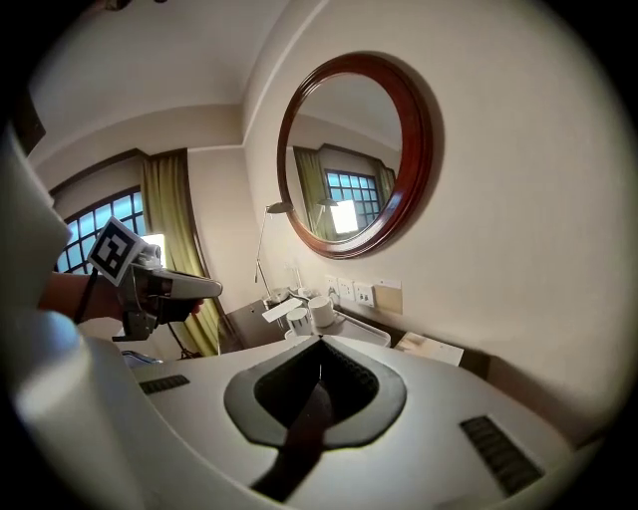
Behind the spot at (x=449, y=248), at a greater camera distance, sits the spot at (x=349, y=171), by 15.6 cm.
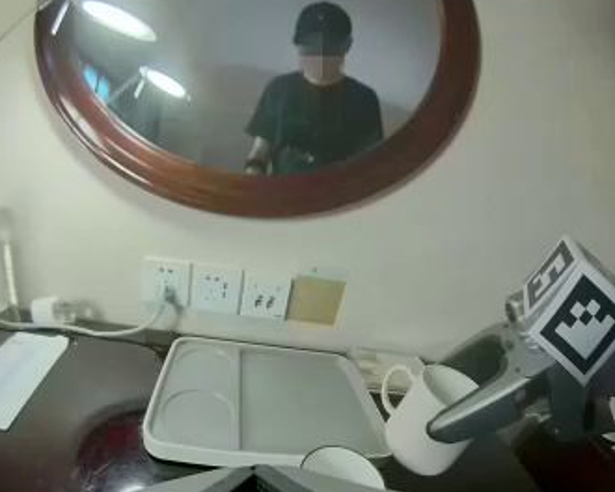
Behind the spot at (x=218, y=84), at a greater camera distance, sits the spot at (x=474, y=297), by 19.5 cm.
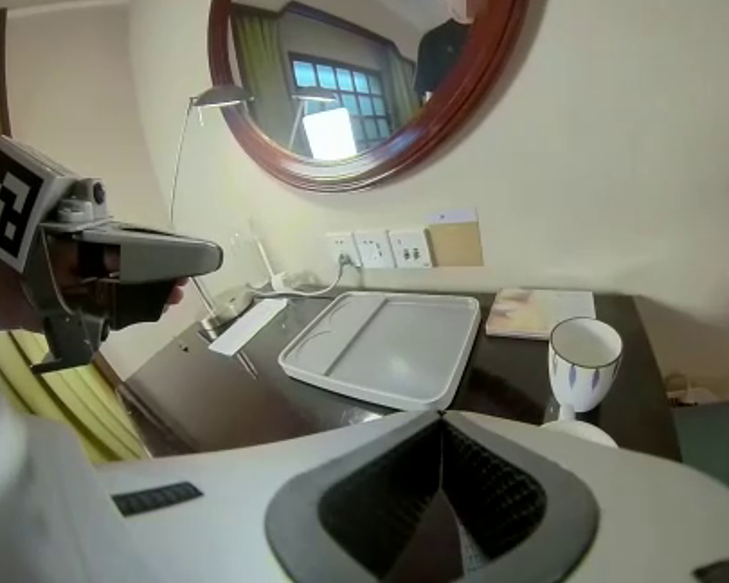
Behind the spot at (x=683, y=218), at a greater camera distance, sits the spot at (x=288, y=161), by 38.4 cm.
